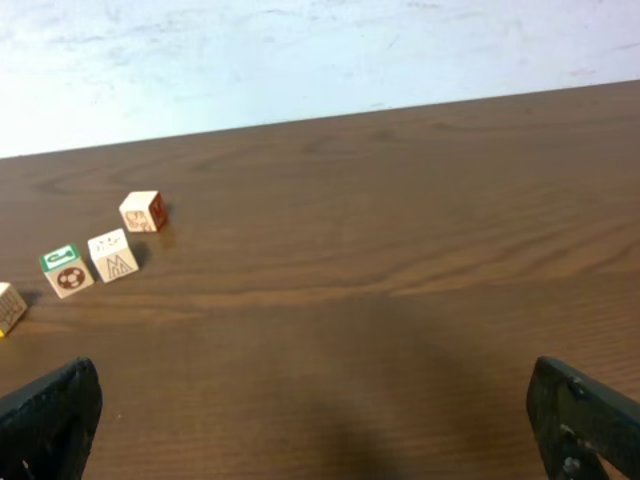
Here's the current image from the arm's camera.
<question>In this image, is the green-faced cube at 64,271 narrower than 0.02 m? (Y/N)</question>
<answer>N</answer>
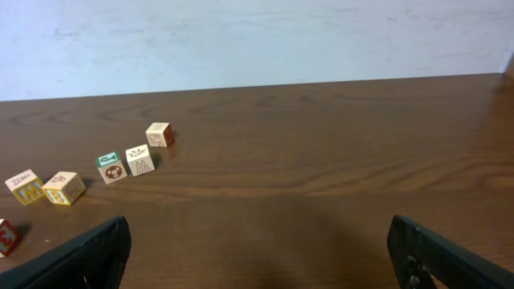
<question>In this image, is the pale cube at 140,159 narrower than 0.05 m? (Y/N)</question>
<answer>Y</answer>
